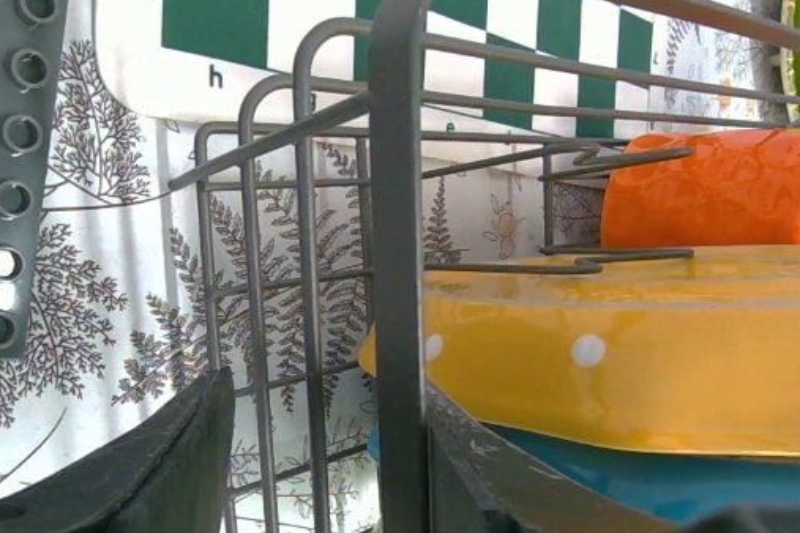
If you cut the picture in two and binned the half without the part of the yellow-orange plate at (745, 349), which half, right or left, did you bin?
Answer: left
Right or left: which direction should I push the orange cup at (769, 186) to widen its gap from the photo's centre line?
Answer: right
